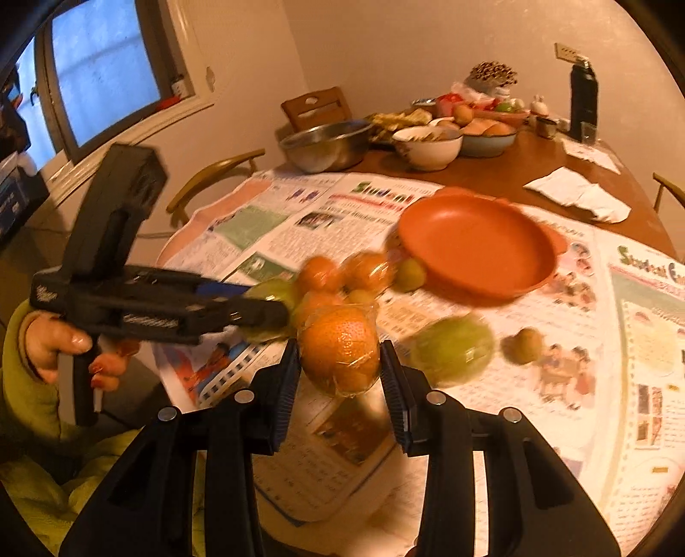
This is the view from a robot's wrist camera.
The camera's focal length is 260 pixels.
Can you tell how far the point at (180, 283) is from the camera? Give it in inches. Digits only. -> 7.2
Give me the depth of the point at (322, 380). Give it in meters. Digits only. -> 0.107
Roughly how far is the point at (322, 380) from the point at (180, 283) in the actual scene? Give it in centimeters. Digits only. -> 14.7
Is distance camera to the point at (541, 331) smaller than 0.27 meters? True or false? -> True.
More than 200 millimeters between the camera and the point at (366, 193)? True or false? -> True.
